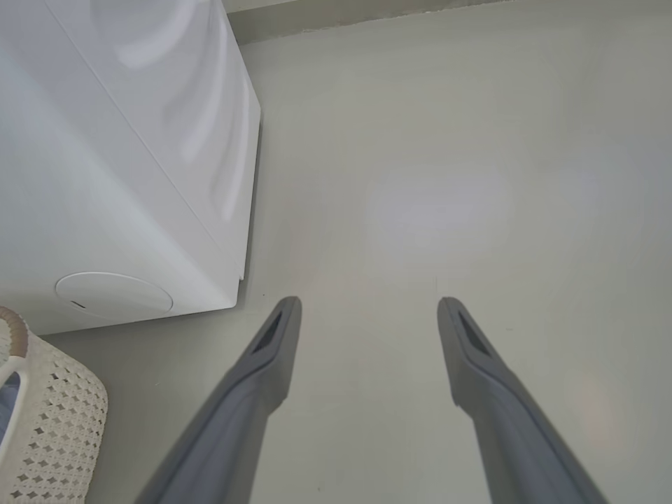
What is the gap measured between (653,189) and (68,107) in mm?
583

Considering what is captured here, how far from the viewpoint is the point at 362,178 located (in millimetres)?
503

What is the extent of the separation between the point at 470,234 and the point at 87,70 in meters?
0.385

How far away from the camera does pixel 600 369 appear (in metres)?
0.308

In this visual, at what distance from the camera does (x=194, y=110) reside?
0.359 m

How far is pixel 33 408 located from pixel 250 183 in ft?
1.101

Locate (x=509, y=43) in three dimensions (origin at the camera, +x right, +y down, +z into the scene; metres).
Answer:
(0.329, -0.398, 0.632)

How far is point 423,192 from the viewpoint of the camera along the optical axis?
46.8 cm

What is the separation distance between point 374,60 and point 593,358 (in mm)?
627

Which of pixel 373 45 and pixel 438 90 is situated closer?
pixel 438 90

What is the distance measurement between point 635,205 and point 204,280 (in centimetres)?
49.9

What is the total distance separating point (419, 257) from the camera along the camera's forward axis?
413 millimetres

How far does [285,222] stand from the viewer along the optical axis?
482mm

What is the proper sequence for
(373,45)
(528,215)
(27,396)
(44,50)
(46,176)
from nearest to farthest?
(44,50) < (46,176) < (27,396) < (528,215) < (373,45)

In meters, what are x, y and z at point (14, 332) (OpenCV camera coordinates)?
(-0.264, 0.066, 0.290)

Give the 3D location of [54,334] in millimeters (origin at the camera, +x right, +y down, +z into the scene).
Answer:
(-354, 104, 447)

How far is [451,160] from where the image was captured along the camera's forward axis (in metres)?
0.490

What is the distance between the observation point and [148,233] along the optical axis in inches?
10.98

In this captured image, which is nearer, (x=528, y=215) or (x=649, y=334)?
(x=649, y=334)

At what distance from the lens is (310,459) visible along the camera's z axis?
317 mm

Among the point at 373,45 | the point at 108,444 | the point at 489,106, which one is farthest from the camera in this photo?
the point at 373,45

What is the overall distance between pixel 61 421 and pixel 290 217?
0.319 m

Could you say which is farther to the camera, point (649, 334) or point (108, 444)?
point (108, 444)
